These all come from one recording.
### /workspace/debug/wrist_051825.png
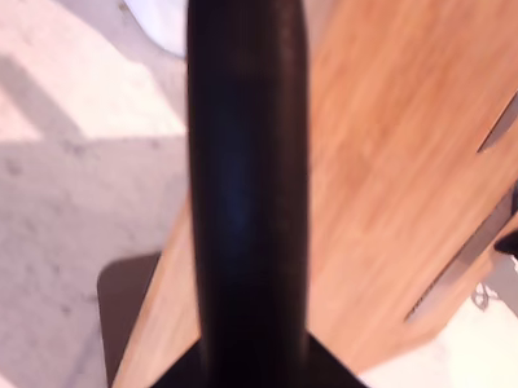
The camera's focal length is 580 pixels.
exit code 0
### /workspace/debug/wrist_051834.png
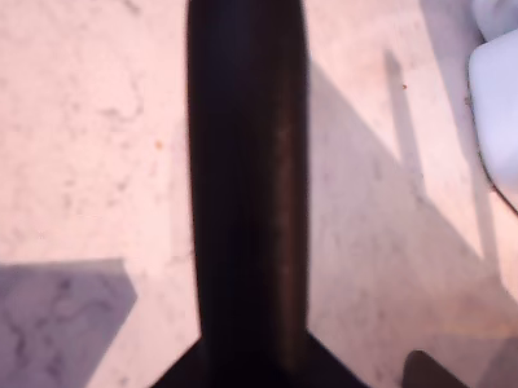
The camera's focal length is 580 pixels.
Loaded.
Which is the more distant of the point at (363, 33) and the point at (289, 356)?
the point at (363, 33)
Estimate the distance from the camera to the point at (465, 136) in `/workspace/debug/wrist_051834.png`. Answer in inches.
roughly 17.3 inches
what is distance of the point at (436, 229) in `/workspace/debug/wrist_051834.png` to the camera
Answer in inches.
roughly 13.5 inches
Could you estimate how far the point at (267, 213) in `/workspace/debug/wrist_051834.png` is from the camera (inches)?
roughly 3.1 inches
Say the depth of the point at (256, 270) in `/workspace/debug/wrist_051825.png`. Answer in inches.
roughly 3.1 inches
